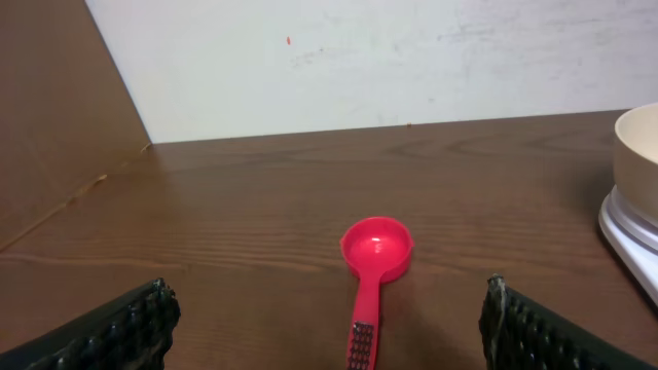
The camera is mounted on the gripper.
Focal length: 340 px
**Question:** What depth would a depth sensor at the camera report for pixel 246,34 in inches?
**Answer:** 22.2 inches.

**Question:** What's the z-distance of pixel 520,41 from the camera in inches?
**Answer:** 19.8 inches.

**Question:** From the camera's viewpoint, is pixel 132,231 closer in than pixel 463,331? Return a boolean.
**Answer:** False

**Question:** distance camera pixel 30,57
I need it in inches.
**Answer:** 19.5 inches.

**Question:** Say how far pixel 246,34 is from pixel 463,331. I need it in inches.
**Answer:** 21.3 inches.

**Question:** From the viewpoint of this shot, is pixel 192,83 under 48 inches away? Return a boolean.
**Answer:** True

**Question:** What's the depth of pixel 598,158 in this frame in inches?
**Answer:** 16.4 inches.

**Question:** Can you estimate how far pixel 520,41 is from pixel 598,158 in inches?
**Answer:** 8.2 inches.

